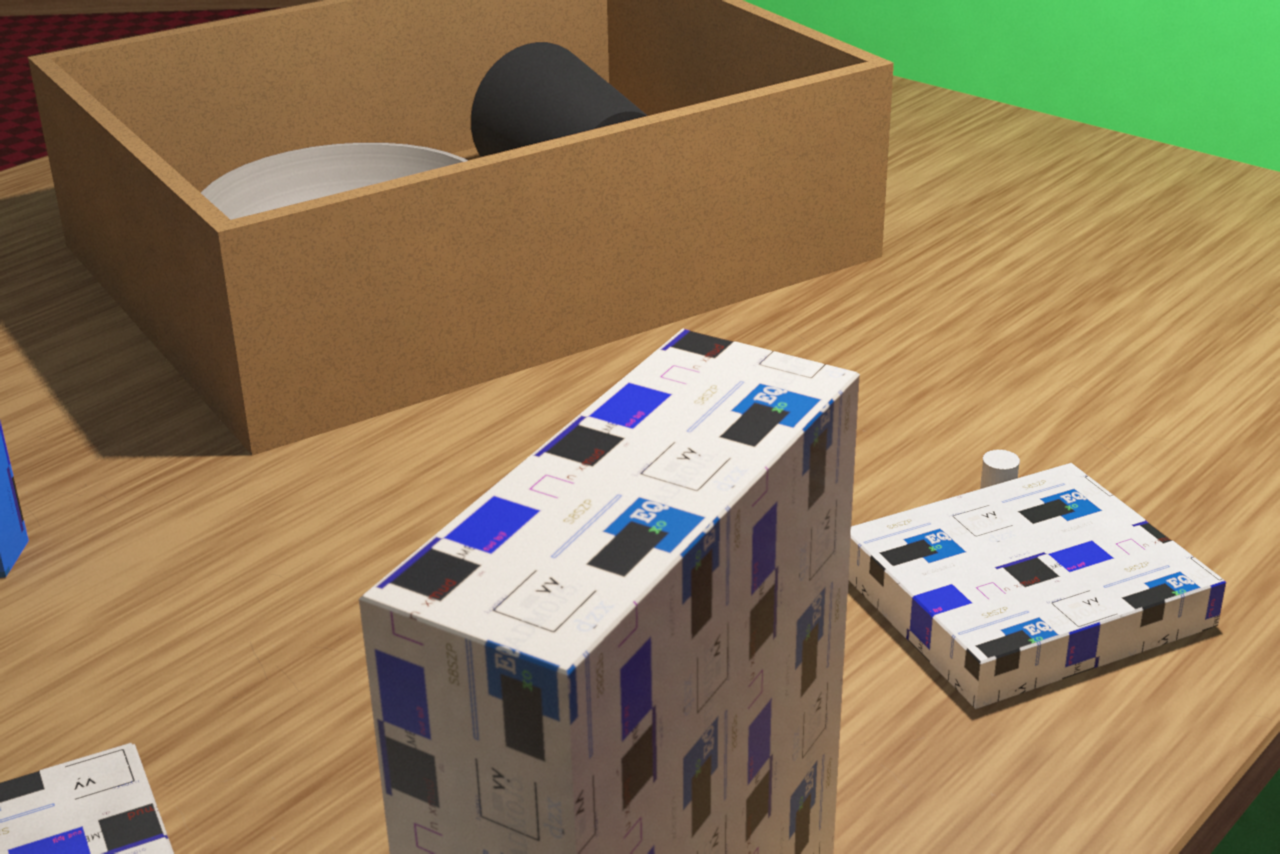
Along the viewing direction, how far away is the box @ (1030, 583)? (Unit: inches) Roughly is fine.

It's roughly 28 in from the lens.

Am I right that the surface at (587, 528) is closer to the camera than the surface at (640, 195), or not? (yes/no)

yes

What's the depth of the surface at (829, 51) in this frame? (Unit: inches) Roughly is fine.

I'd estimate 40 in.

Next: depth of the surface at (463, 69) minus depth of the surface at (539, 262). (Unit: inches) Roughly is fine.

Depth difference is 10 in.

